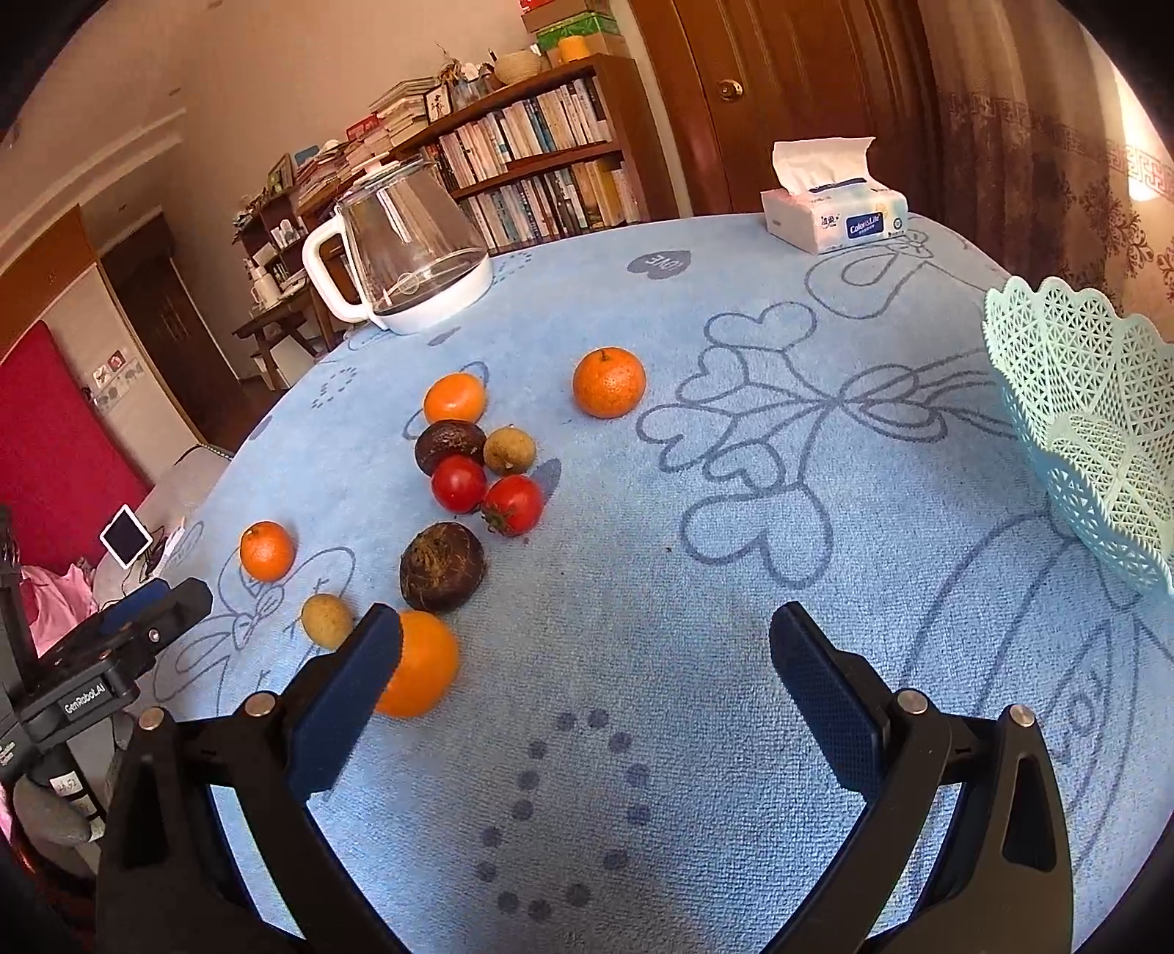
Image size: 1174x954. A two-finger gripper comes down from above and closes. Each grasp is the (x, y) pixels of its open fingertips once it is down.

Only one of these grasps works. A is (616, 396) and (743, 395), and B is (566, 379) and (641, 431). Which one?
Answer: B

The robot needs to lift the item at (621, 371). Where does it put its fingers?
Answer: [[557, 426], [664, 363]]

